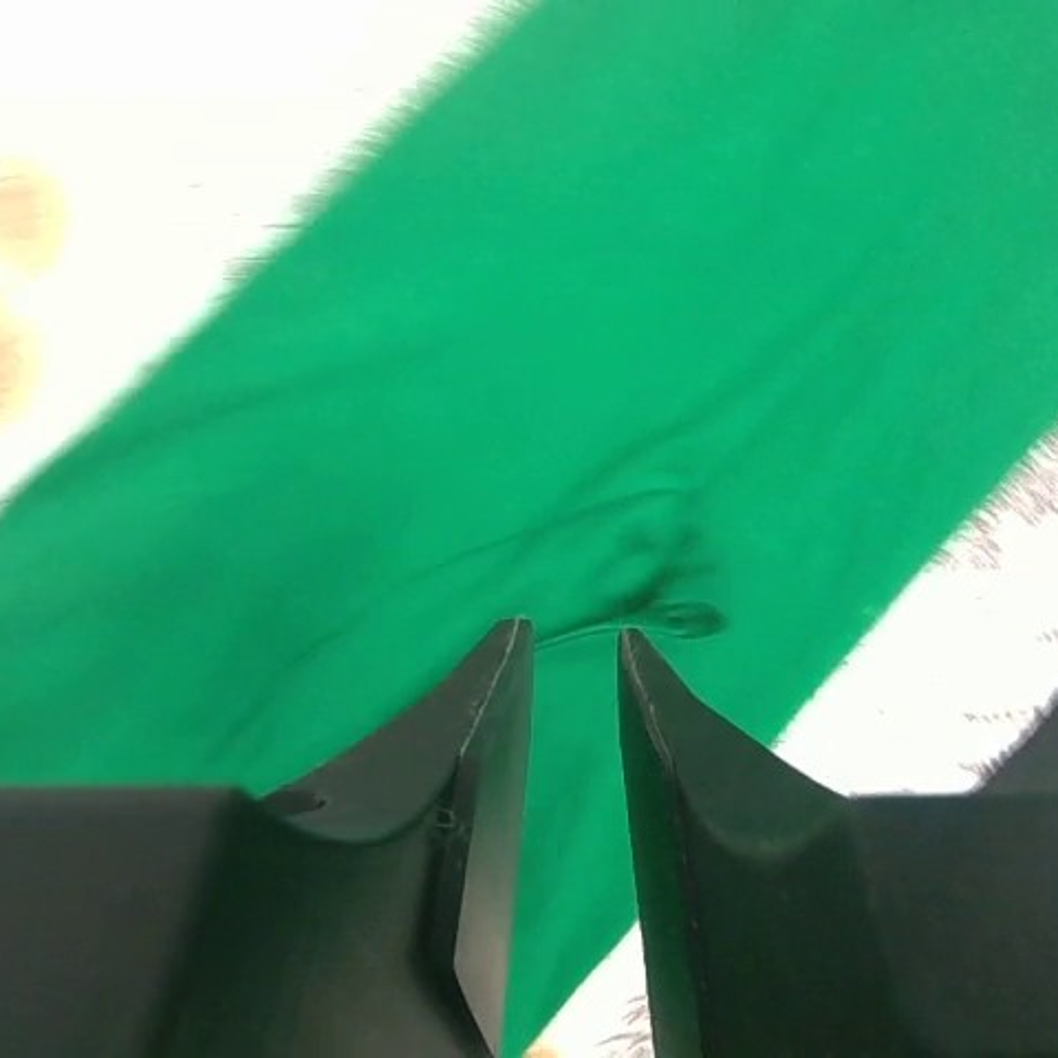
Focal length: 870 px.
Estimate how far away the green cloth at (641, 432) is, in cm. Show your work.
Real span ≈ 21.1 cm
Endpoints: (347, 182), (868, 625)
Span in the image = √((868 − 347)² + (625 − 182)²) = 684 px
Distance from the camera = focal length × real span ÷ span in the image = 870 × 21.1 ÷ 684 = 26.8 cm
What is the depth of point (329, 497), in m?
0.230
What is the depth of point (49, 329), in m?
0.216
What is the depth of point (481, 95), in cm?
22.9
